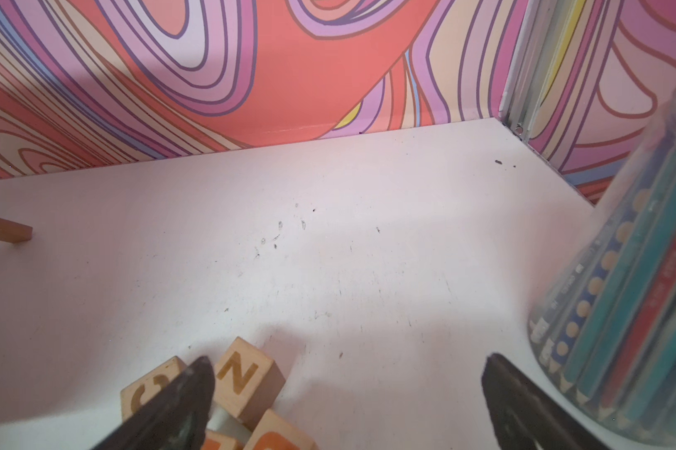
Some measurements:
Relative to the gripper, how far over to the left or right is the small light-wood cube at [250, 380]? Tell me briefly.
For the small light-wood cube at [250, 380]: 2.3 in to the left.
To grab the light-wood letter block at [147, 385], do I steer left or right? Tell me briefly.
Left for the light-wood letter block at [147, 385].
What distance along the pointing axis separates the jaws from the light-wood letter block at [147, 385]? Tell me briefly.
1.4 in.
To center the gripper's aim on the light-wood letter block at [147, 385], which vertical direction in the camera picture? Tell me briefly.
Shift down, then it points at the light-wood letter block at [147, 385].
